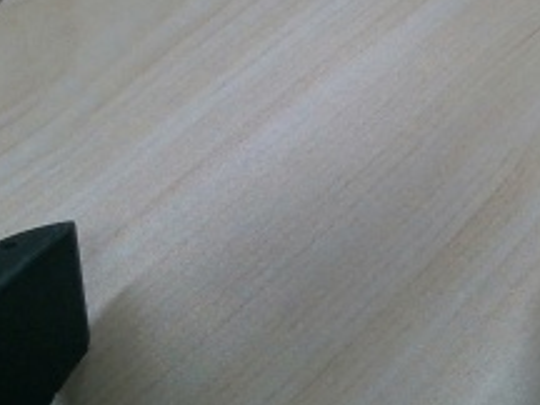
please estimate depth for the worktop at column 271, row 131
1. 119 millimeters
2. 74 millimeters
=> 1
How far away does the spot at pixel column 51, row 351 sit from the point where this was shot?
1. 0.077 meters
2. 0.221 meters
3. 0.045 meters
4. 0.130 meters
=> 1
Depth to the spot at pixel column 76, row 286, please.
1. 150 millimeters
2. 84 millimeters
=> 2
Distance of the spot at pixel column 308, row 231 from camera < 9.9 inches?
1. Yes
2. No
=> 1
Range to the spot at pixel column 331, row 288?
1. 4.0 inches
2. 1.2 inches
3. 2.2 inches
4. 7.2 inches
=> 1
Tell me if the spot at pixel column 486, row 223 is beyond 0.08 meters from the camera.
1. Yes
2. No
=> 1
